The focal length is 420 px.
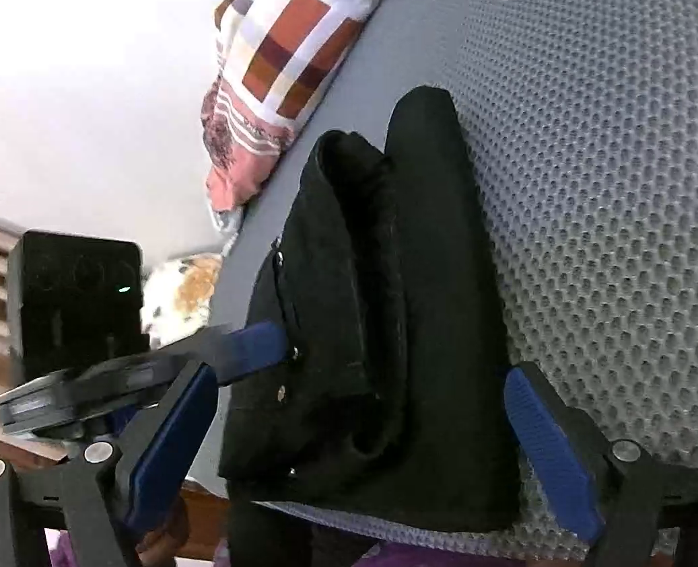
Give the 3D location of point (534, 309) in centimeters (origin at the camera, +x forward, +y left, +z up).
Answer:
(13.7, -6.6, -1.0)

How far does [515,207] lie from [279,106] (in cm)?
46.3

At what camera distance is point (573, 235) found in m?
0.13

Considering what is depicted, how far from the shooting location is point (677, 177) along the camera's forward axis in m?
0.09

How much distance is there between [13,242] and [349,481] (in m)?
1.57

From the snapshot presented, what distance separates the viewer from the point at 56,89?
696mm

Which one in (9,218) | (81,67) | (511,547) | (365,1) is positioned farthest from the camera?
(9,218)

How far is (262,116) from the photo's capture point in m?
0.55

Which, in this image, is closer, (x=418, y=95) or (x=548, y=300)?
(x=548, y=300)

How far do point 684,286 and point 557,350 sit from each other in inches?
1.88

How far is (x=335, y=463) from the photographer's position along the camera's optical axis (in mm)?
168

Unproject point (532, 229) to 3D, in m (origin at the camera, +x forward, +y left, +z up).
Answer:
(0.145, -0.070, 0.020)

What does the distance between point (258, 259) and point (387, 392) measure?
0.48 meters

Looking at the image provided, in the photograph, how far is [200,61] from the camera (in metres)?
0.67

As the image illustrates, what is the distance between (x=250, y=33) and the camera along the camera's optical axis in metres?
0.48

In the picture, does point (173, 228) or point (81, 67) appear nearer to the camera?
point (81, 67)

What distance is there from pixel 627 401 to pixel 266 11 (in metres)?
0.57

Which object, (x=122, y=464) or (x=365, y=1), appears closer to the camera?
(x=122, y=464)

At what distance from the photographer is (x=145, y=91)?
2.389 feet

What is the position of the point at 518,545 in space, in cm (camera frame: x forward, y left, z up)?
(10.7, -5.4, -8.7)

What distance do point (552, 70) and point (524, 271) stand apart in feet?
0.30

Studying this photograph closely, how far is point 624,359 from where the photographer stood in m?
0.10

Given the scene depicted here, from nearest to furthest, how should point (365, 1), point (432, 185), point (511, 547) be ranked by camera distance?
1. point (511, 547)
2. point (432, 185)
3. point (365, 1)
